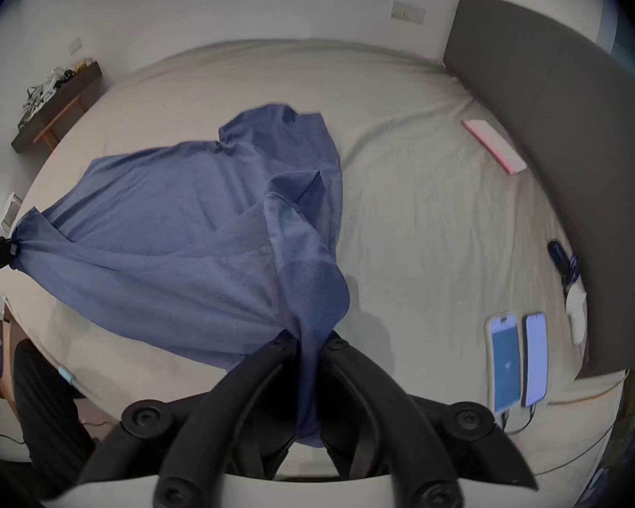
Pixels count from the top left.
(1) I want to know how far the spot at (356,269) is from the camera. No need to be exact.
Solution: 28 centimetres
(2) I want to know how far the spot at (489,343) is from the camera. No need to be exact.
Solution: 23 centimetres
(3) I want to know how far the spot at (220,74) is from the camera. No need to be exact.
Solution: 53 centimetres
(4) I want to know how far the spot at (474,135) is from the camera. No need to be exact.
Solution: 44 centimetres
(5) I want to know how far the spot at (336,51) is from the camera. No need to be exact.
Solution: 66 centimetres
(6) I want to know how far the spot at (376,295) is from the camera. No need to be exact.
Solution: 26 centimetres
